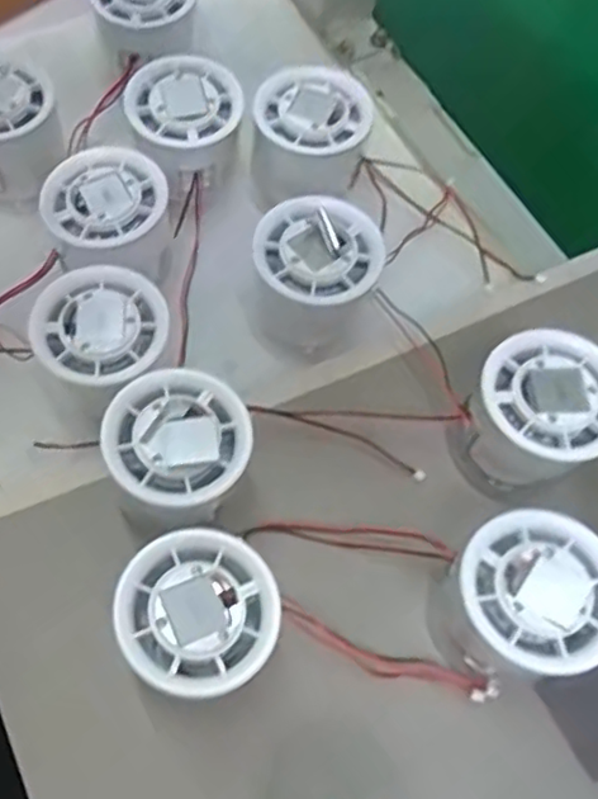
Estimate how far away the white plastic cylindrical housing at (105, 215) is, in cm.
35.7
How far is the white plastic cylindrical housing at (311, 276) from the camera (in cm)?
34.9
